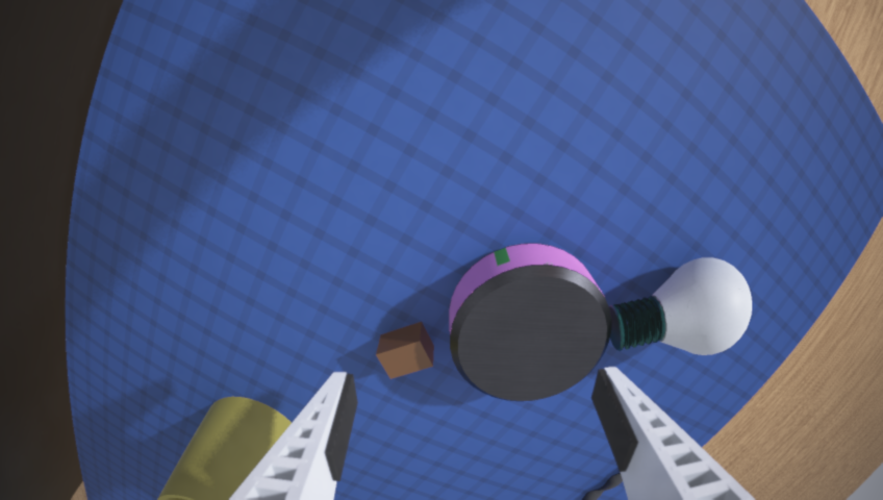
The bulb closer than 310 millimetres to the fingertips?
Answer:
yes
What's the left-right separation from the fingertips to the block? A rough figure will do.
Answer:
left by 31 millimetres
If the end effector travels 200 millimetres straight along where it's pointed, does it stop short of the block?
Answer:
no
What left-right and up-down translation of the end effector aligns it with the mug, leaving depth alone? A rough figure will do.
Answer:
left by 148 millimetres; down by 116 millimetres
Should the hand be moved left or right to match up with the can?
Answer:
right
